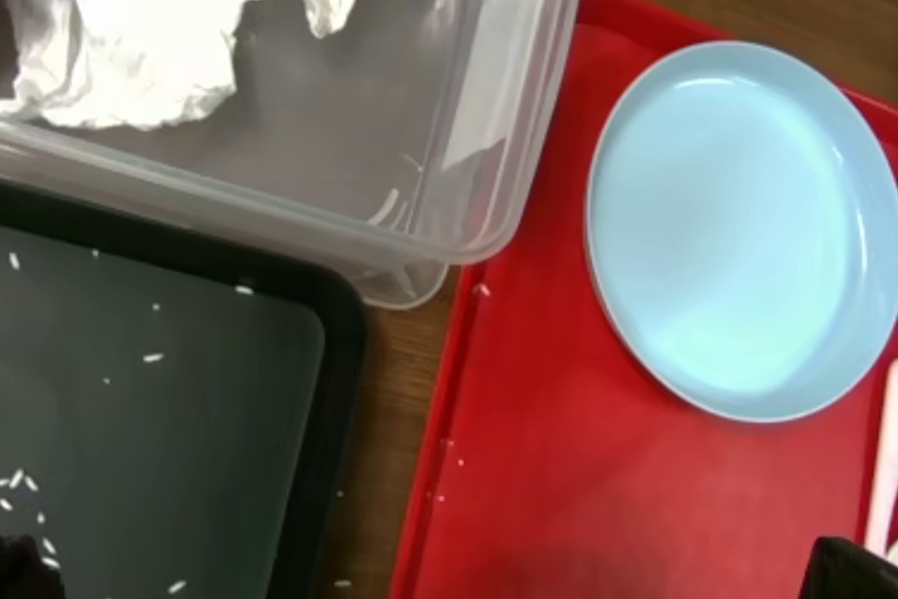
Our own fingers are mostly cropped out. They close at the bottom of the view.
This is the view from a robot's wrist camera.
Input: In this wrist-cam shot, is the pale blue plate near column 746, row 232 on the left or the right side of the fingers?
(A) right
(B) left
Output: A
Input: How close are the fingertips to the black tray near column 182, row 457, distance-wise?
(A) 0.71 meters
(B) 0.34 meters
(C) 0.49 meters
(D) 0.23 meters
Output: D
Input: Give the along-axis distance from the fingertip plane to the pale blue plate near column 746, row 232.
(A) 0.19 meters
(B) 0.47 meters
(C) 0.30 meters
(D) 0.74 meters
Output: C
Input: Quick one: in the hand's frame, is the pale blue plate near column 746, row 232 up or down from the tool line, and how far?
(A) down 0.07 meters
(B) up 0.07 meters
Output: A
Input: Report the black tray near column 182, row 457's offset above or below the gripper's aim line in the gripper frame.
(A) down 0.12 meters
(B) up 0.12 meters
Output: A
